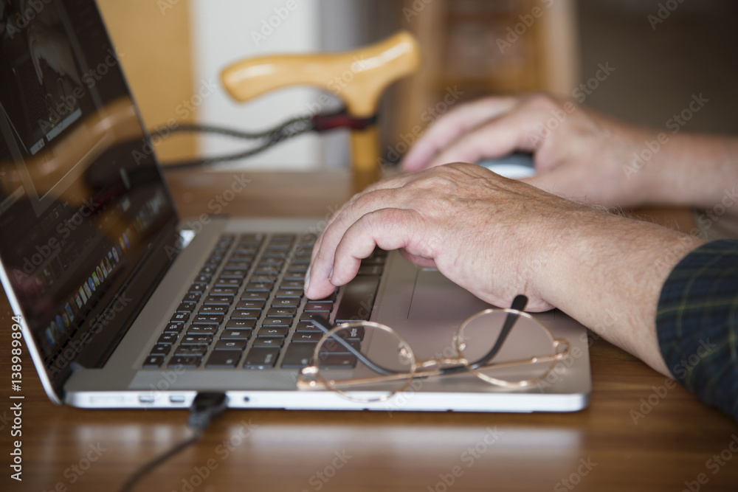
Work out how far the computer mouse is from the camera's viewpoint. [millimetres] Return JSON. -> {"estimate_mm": 742}
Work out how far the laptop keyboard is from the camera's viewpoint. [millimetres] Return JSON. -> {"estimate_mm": 587}
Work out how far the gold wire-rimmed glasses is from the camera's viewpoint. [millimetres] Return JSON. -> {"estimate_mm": 520}
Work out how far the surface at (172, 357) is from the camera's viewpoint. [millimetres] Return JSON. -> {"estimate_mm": 537}
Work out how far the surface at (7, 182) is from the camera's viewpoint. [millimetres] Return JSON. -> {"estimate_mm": 527}
